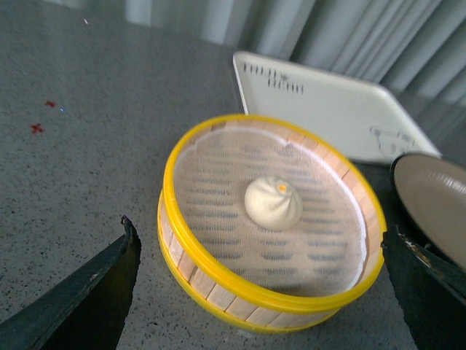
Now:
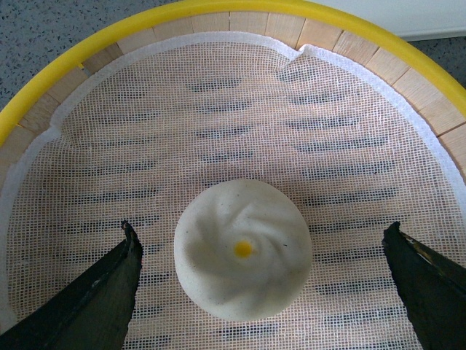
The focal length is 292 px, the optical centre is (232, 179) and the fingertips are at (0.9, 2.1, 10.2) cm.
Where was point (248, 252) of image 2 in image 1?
[284, 189]
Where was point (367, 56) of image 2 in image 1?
[313, 147]
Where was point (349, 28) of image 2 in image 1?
[307, 135]
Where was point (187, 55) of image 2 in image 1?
[244, 136]
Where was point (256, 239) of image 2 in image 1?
[286, 186]
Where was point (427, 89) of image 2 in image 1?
[335, 159]
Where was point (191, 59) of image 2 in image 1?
[245, 137]
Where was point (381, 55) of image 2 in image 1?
[319, 147]
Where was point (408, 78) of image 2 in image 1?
[328, 156]
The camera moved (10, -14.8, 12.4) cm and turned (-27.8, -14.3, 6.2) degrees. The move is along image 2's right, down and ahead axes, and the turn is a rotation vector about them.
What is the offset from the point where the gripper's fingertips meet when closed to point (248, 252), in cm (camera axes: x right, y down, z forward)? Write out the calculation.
Same point in image 1: (284, 189)
Lens distortion: small
With the camera's turn undone = (284, 189) rotated by (27.8, 14.3, -6.2) degrees = (370, 19)
Disparity in y = 19 − 252 = -233 px
Pixels from centre = 19 − 179 = -160 px
Depth = (focal length × move down − pixels from centre × move ahead) ÷ disparity = (292 × (-14.8) − (-160) × 12.4) ÷ (-233) = (-4321.6 − (-1984)) ÷ (-233) = -2337.6 ÷ (-233) = 10.0 cm
Right of the camera = (x − centre x) × depth ÷ focal length = (248 − 232) × 10.0 ÷ 292 = 0.5 cm
Down from the camera = (y − centre y) × depth ÷ focal length = (252 − 179) × 10.0 ÷ 292 = 2.5 cm
From the fingertips = (right, down, depth) − fingertips = (0.5, 2.5, 10.0) − (0.9, 2.1, 10.2) = (-0.4, 0.4, -0.2) cm
Is that point where the fingertips would close? yes
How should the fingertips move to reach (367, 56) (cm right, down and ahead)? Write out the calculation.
Same point in image 1: (313, 147)
Lens distortion: small
With the camera's turn undone = (313, 147) rotated by (27.8, 14.3, -6.2) degrees = (416, -53)
Disparity in y = -53 − 56 = -109 px
Pixels from centre = -53 − 179 = -232 px
Depth = (focal length × move down − pixels from centre × move ahead) ÷ disparity = (292 × (-14.8) − (-232) × 12.4) ÷ (-109) = (-4321.6 − (-2876.8)) ÷ (-109) = -1444.8 ÷ (-109) = 13.3 cm
Right of the camera = (x − centre x) × depth ÷ focal length = (367 − 232) × 13.3 ÷ 292 = 6.1 cm
Down from the camera = (y − centre y) × depth ÷ focal length = (56 − 179) × 13.3 ÷ 292 = -5.6 cm
From the fingertips = (right, down, depth) − fingertips = (6.1, -5.6, 13.3) − (0.9, 2.1, 10.2) = (5.2, -7.7, 3.1) cm
Is that point where the fingertips would close? no
